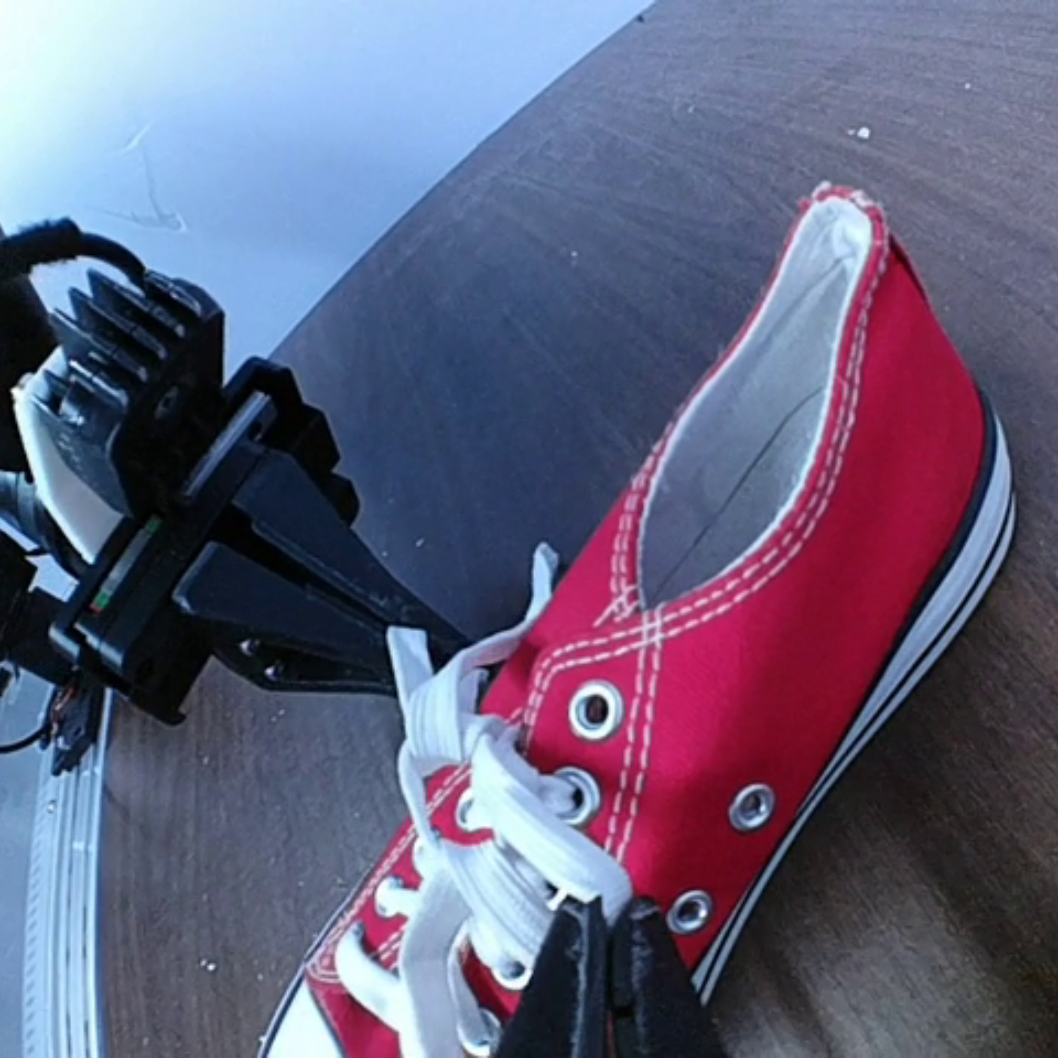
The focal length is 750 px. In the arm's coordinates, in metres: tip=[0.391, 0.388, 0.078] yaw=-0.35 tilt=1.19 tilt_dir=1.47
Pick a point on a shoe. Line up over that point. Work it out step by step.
Shoe: pixel (810, 534)
Where the gripper would land: (777, 958)
Gap right in the picture ~ 0.036 m
Gap up in the picture ~ 0.053 m
Picture right, in the arm's axes = (cos(yaw), sin(yaw)) = (cos(-0.35), sin(-0.35)) = (0.939, -0.343)
Picture up, in the arm's axes = (-sin(yaw), cos(yaw)) = (0.343, 0.939)
Move = gap right * picture right + gap up * picture up = 0.036 * (0.939, -0.343) + 0.053 * (0.343, 0.939) = (0.052, 0.037) m
Target = tip + move = (0.391, 0.388) + (0.052, 0.037) = (0.443, 0.425) m
Distance to move = sqrt(0.052**2 + 0.037**2) = 0.064 m
Lined up before the move (within 0.02 m)? 0.064 >= 0.02, so no
